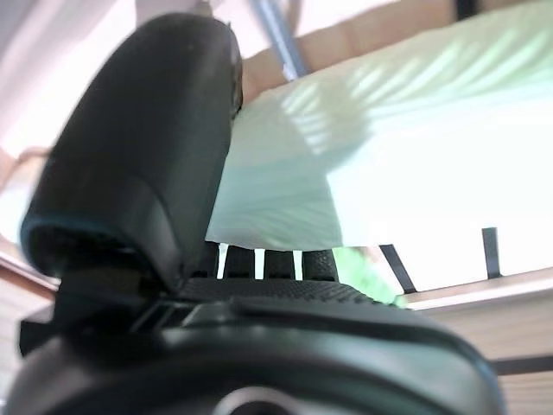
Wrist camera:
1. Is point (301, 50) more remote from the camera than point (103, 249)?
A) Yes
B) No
A)
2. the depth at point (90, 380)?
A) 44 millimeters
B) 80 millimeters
A)
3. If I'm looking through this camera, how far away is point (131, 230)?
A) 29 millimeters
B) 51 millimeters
B)
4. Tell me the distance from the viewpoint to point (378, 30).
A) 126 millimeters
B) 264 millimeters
A)
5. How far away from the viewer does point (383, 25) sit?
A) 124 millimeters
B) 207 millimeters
A)
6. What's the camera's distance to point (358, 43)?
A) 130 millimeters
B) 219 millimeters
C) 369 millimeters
A)
